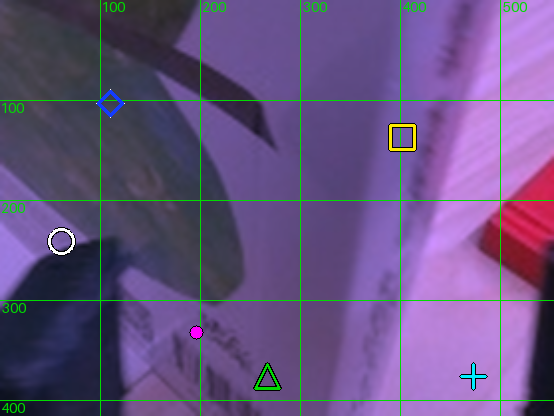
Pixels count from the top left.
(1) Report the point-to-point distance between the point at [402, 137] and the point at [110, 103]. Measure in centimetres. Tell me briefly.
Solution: approx 5.2 centimetres
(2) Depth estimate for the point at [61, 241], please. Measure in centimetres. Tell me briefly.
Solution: Roughly 16.9 centimetres.
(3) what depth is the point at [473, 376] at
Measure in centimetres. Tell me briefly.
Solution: 17.8 centimetres or so.
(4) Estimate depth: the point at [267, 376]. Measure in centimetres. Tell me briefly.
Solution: Looks like 13.1 centimetres.
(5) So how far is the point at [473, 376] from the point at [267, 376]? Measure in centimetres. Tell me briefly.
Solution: Around 6.5 centimetres.
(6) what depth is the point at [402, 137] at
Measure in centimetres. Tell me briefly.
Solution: Maybe 8.6 centimetres.
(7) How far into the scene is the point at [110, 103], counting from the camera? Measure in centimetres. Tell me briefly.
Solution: Somewhere near 12.1 centimetres.
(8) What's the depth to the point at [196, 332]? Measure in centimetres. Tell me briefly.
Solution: Close to 14.2 centimetres.
